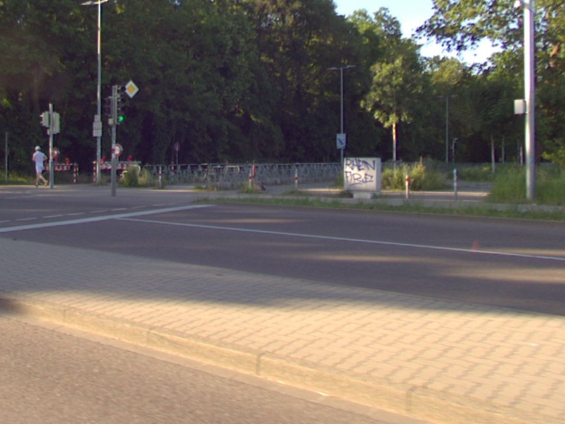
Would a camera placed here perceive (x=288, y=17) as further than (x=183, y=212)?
Yes

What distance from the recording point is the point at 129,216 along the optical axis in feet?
48.2

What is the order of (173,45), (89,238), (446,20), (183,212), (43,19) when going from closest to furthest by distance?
1. (89,238)
2. (183,212)
3. (43,19)
4. (173,45)
5. (446,20)

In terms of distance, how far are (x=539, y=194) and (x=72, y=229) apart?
14.2 m

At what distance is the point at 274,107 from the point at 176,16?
71.4ft

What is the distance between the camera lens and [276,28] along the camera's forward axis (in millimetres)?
63381

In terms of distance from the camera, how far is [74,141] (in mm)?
44146

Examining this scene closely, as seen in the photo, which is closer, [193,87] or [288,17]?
[193,87]

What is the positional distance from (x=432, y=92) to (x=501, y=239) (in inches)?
758

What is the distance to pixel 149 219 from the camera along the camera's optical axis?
14.1 meters

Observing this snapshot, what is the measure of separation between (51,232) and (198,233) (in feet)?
9.20

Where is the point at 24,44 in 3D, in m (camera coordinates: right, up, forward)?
(-14.49, 9.13, 34.19)

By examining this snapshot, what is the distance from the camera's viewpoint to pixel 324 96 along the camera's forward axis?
75264 millimetres

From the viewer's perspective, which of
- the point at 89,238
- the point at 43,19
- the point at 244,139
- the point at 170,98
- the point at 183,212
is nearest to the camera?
the point at 89,238

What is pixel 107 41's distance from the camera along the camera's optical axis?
120 ft

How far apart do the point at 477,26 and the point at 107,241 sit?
191 feet

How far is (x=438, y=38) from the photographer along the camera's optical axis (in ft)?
197

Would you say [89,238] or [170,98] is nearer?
[89,238]

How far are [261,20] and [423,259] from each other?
5866 centimetres

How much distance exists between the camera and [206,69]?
150ft

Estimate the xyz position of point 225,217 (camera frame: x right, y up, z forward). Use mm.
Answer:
(-1293, -131, 14619)

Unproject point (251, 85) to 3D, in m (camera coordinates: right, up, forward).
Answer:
(-2.80, 11.12, 58.11)

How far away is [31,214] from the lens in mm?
15352
